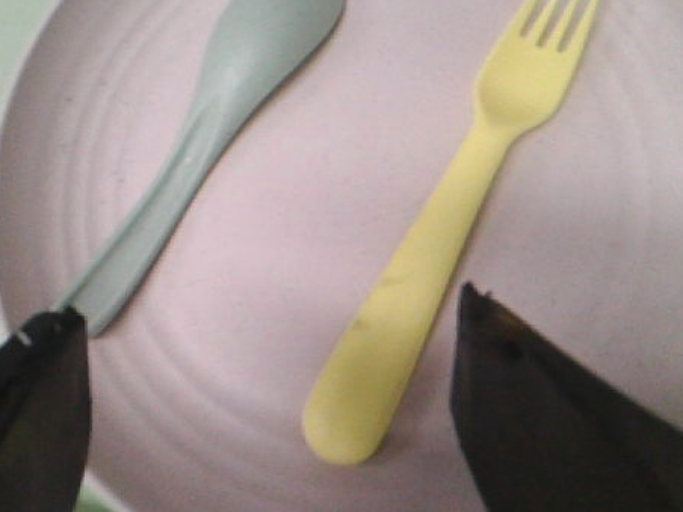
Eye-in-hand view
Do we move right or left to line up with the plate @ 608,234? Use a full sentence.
In this image, the plate @ 608,234 sits on the gripper's right.
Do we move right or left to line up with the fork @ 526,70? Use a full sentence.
In this image, the fork @ 526,70 sits on the gripper's right.
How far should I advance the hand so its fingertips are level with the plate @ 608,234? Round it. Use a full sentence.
In the gripper's forward direction, the gap from the tips to the plate @ 608,234 measures 10 centimetres.
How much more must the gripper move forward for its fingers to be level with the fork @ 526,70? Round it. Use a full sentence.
Along the tool axis, the fork @ 526,70 sits beyond the tool tip by 13 centimetres.
